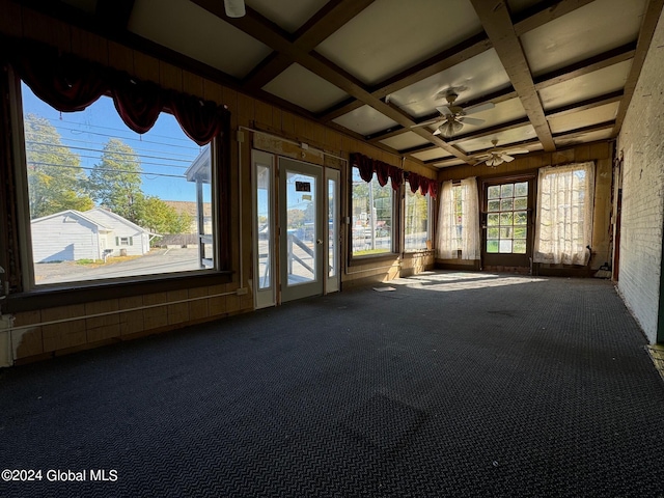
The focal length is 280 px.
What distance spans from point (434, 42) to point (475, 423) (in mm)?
3098

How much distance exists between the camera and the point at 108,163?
259cm

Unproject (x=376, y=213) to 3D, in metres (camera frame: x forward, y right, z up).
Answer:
(5.77, 0.91, 0.74)

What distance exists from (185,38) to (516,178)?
6771mm

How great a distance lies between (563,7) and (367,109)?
2240 millimetres

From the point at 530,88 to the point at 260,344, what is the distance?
4.19 metres

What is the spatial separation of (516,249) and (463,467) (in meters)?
6.60

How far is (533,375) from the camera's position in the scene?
1.88 m

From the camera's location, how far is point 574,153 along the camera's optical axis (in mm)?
5719

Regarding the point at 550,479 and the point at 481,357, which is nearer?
the point at 550,479

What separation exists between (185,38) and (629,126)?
5.64m

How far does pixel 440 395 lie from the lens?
65.2 inches

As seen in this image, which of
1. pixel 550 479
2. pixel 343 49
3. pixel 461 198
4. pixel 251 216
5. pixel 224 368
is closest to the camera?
pixel 550 479

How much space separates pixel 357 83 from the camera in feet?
10.8

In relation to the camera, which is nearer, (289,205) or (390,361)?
(390,361)

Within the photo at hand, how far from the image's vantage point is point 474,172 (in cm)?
691

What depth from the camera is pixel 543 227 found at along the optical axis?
5.97 m

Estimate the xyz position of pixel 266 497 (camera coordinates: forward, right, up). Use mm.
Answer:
(1022, -240, -904)

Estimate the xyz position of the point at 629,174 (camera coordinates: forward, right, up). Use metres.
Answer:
(3.73, 3.94, 0.98)

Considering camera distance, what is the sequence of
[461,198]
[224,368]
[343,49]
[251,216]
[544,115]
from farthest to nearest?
[461,198] > [544,115] > [251,216] > [343,49] > [224,368]

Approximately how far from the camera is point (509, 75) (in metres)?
3.10

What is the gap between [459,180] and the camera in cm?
708

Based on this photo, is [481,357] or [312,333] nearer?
[481,357]
